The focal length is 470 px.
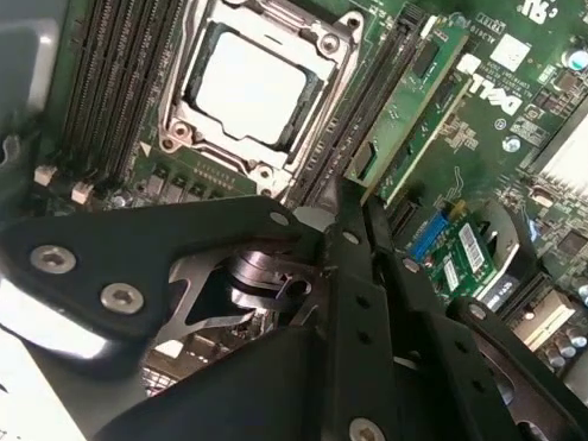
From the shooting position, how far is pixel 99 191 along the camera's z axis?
0.840 ft

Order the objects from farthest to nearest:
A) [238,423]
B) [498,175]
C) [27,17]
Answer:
1. [498,175]
2. [27,17]
3. [238,423]

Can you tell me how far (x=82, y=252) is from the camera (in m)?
0.080

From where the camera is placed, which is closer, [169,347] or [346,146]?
[346,146]

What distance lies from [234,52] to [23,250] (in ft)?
0.526

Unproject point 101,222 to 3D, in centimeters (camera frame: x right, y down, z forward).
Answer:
(-3.5, 0.0, 8.8)

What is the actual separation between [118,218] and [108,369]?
0.030m

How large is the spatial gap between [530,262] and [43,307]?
6.46 inches

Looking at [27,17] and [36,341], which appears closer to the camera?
[36,341]

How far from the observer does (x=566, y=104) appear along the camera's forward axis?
207mm

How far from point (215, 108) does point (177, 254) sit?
149mm

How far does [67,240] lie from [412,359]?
0.233 ft

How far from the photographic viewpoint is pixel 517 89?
0.685ft

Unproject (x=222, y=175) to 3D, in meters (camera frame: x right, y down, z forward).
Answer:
(-0.037, -0.023, 0.249)

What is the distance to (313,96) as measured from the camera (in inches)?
8.63

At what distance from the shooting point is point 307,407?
7.2cm

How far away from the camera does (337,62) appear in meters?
0.211

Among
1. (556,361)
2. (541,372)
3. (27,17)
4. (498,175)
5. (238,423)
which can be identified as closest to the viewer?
(238,423)

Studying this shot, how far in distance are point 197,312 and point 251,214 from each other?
2.6 cm

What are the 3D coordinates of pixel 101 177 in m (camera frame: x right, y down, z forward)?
(-0.102, -0.023, 0.255)

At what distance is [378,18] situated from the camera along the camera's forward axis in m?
0.204

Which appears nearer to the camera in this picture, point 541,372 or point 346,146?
point 541,372

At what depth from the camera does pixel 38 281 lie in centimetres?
7.1
